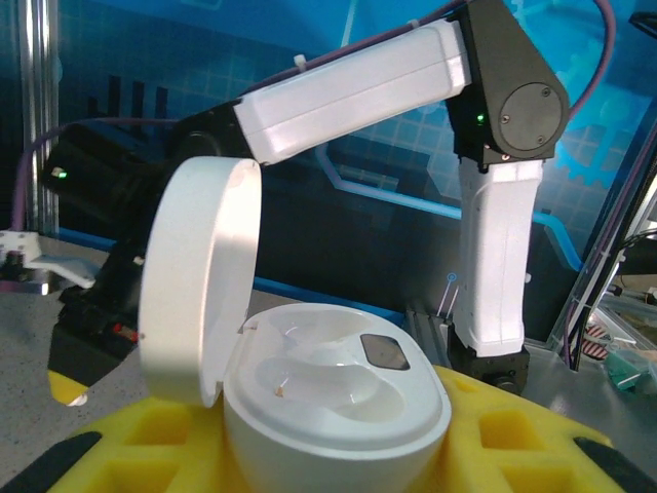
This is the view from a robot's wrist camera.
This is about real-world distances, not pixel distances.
The distance from the spot at pixel [117, 429] to the spot at pixel [28, 41] is 819 mm.
The 3D distance between the spot at pixel [92, 71] and the spot at pixel [87, 306] comes to 557 mm.
The actual distance between the spot at pixel [322, 137] and the spot at pixel [180, 95] is close to 477 mm.
